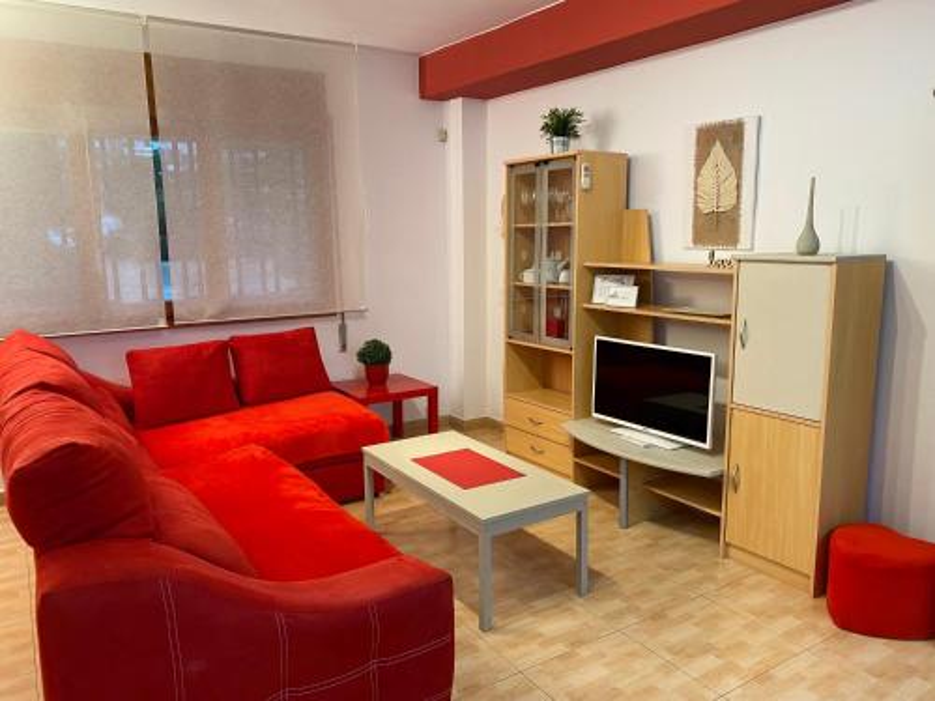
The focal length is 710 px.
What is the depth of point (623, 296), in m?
3.693
